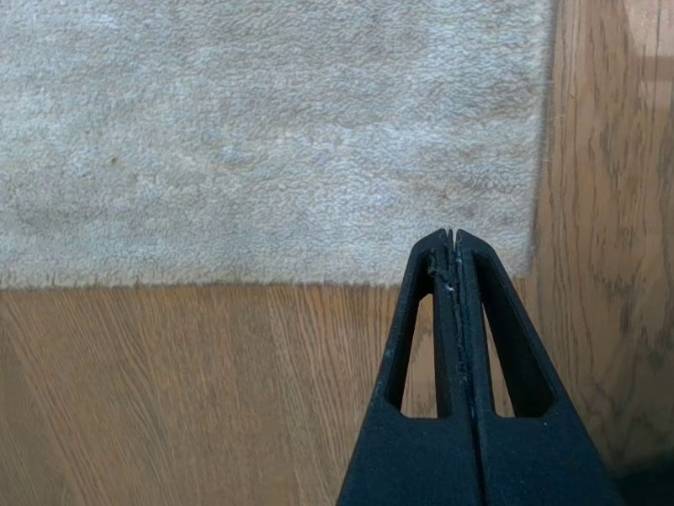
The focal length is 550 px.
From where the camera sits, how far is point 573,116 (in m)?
0.408

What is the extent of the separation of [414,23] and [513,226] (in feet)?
0.565

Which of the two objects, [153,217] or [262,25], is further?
[153,217]

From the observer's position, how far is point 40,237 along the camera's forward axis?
1.687ft

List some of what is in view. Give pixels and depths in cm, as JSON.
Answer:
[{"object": "rug", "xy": [202, 119], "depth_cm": 44.5}]

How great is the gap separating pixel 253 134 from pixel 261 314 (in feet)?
0.548

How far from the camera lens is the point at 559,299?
1.521 feet

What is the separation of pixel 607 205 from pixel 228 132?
31.3 cm

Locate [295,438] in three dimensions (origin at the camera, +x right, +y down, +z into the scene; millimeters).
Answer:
(-42, 194, 564)

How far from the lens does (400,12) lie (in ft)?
1.284

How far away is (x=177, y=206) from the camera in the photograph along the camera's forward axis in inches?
18.76

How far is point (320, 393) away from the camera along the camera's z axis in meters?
0.538

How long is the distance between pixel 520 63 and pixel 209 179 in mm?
260

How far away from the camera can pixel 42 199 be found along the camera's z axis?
49.9cm

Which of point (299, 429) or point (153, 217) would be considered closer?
point (153, 217)

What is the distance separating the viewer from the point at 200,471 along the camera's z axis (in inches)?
23.66

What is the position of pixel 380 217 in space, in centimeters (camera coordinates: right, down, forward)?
(3.6, -2.8, 44.1)
